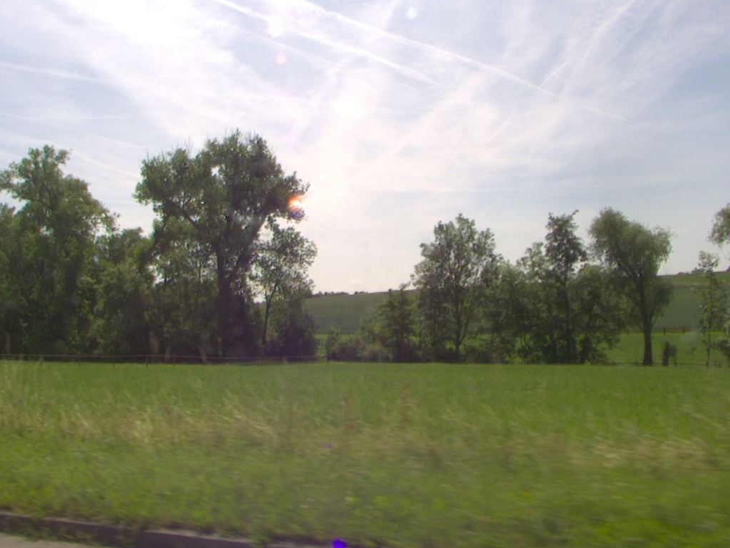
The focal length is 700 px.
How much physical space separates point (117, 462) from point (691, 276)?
235 feet

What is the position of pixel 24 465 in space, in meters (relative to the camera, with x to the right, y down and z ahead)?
(-3.16, 1.71, 6.15)

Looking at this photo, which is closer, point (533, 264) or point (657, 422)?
point (657, 422)

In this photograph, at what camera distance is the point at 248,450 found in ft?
22.5

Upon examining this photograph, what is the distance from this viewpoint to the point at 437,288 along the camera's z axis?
80161mm

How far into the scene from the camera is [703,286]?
225ft

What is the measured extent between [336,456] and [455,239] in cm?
7400

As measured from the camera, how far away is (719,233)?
2601 inches

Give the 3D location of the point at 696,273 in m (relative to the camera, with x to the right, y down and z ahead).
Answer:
(31.67, 0.15, 70.15)

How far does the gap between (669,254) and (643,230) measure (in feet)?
17.4

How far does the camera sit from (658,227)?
70990 millimetres

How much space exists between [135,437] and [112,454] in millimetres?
783

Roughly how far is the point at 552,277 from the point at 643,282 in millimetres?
8445

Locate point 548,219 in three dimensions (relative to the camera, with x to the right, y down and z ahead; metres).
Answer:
(19.43, -5.47, 77.55)

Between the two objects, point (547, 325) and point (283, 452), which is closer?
point (283, 452)

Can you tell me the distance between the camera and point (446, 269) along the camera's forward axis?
8079 centimetres

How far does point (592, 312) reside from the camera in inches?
2917

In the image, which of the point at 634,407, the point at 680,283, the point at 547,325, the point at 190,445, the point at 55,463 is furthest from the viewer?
the point at 547,325

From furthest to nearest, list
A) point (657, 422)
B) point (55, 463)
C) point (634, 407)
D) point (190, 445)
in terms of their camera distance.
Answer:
point (634, 407), point (657, 422), point (190, 445), point (55, 463)

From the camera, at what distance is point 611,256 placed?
7192 cm

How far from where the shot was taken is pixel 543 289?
78175 mm

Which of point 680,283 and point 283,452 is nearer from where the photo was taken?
point 283,452

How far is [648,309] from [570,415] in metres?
57.2
